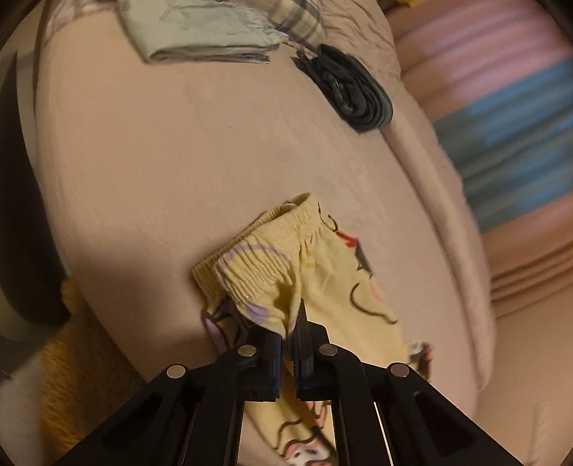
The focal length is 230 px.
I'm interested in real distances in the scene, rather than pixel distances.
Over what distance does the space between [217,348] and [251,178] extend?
0.457 ft

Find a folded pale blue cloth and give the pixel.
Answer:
(199, 28)

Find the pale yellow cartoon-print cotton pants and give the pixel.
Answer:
(326,288)

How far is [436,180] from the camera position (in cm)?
55.0

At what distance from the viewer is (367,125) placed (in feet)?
1.392

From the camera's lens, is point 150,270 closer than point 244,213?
Yes

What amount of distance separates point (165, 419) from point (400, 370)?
0.244 feet

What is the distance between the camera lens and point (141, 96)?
0.151 metres

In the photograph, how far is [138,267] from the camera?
0.374 feet

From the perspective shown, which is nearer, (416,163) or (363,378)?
(363,378)

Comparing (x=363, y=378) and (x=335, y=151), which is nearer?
(x=363, y=378)

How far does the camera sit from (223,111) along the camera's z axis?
20.9 cm

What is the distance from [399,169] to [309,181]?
0.430 meters

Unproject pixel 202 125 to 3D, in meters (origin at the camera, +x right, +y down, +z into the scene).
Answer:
(-0.076, -0.098, 0.184)

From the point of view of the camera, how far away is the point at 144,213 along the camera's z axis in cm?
12.8

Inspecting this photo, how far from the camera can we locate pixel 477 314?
1.884 feet

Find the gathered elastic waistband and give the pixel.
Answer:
(259, 246)

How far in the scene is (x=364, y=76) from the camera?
369 millimetres

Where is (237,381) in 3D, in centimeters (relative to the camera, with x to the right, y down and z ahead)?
(-1.6, 4.7, 6.1)

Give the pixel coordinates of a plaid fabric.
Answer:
[288,6]

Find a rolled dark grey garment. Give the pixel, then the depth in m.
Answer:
(354, 92), 0.375 m

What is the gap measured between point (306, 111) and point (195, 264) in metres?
0.295
